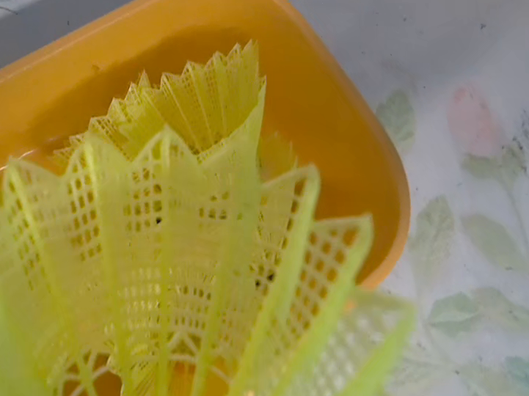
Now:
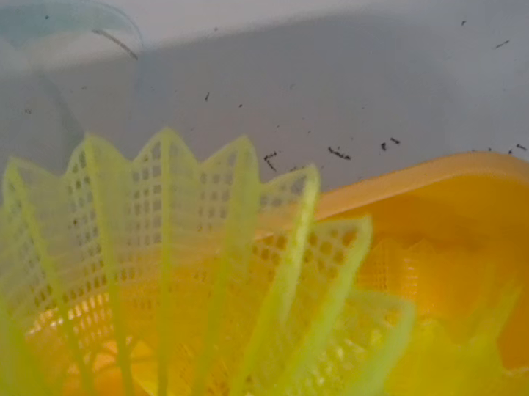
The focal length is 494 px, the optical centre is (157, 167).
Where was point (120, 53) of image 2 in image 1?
[6, 13]
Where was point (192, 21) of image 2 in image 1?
out of view
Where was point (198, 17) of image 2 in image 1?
out of view
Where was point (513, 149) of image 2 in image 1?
out of view
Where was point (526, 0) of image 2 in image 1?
out of view
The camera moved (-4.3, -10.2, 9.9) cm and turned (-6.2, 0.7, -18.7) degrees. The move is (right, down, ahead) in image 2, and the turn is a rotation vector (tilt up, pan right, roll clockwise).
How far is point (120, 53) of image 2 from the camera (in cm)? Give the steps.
Match in image 1: (6, 13)
Lens distortion: small, but non-square pixels can throw off triangulation
Estimated depth ≈ 18.1 cm
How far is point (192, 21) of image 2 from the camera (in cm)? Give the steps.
Match in image 1: out of view, so can't triangulate
Estimated depth ≈ 19.0 cm
